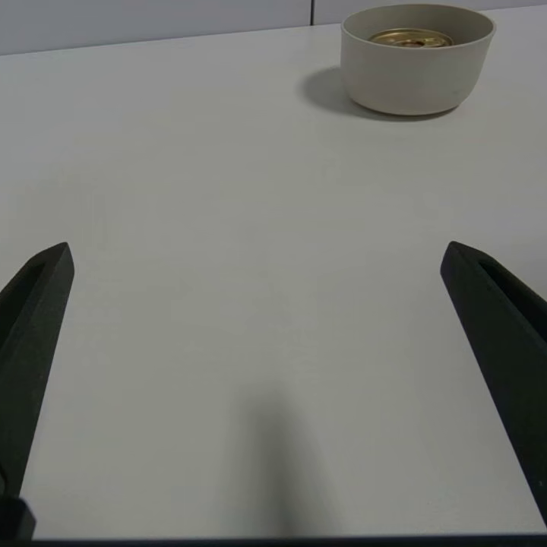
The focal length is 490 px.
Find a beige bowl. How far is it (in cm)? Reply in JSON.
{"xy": [403, 80], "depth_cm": 35.8}
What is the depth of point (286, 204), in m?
0.315
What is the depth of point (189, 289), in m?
0.263
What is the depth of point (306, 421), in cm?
20.0
